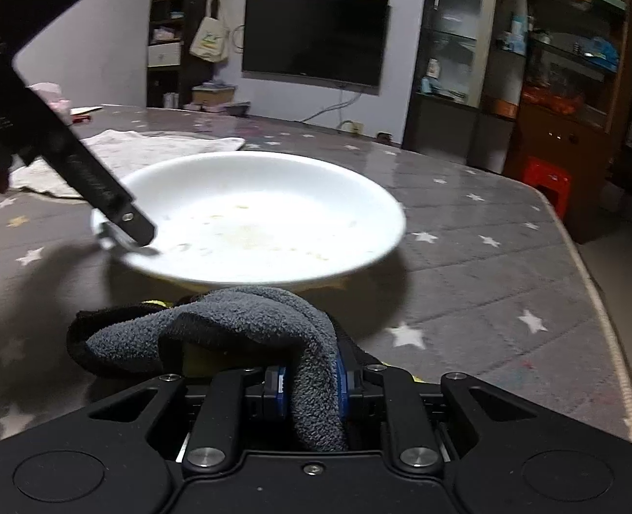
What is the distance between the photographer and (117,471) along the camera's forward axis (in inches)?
1.78

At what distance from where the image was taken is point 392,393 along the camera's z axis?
0.077m

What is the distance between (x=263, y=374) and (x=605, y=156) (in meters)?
2.673

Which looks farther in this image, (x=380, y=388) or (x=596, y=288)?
(x=596, y=288)

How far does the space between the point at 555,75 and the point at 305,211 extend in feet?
8.348

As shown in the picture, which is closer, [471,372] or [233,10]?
[471,372]

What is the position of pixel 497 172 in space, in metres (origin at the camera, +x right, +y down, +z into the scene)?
(1.169, -0.548, 2.089)

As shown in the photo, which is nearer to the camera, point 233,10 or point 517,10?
point 517,10

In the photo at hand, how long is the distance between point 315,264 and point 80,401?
0.583 feet

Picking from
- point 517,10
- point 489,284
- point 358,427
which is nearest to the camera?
point 358,427

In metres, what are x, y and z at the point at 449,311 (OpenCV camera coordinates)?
(0.092, 0.037, 0.237)

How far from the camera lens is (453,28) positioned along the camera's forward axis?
165.9 centimetres

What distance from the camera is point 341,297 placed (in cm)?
23.8

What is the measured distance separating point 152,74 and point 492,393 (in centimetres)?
307.7

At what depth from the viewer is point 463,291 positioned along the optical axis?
259 millimetres

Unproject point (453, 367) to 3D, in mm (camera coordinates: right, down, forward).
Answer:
(79, 63, 192)

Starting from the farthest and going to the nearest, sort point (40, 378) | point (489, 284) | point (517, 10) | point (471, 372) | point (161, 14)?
point (161, 14)
point (517, 10)
point (489, 284)
point (471, 372)
point (40, 378)

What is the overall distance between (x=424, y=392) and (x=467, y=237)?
293 mm

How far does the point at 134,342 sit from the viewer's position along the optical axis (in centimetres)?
10.8

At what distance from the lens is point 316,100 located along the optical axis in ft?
7.927

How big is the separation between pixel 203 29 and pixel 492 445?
291.7 centimetres

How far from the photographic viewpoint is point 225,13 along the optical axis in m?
2.282

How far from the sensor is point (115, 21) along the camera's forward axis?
6.221 feet
